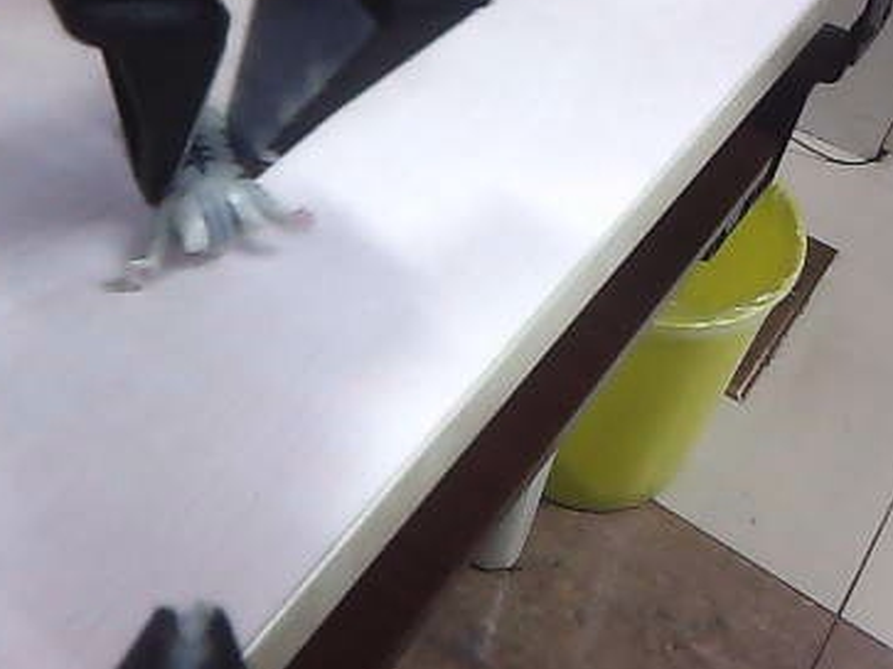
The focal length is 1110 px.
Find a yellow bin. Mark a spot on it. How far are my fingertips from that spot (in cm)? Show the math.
Where the fingertips would meet: at (194, 647), depth ≈ 9.5 cm
Yellow bin: at (631, 441), depth ≈ 94.9 cm
Forward = object depth − fingertip depth = 94.9 − 9.5 = 85.4 cm
Right of the fingertips ≈ 28.7 cm
Down from the fingertips ≈ 16.7 cm
Distance = √(forward² + right² + down²) = √(85.4² + 28.7² + 16.7²) = 91.6 cm
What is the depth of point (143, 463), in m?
0.22
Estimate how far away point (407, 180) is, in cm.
28.0
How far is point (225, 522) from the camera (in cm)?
21.0
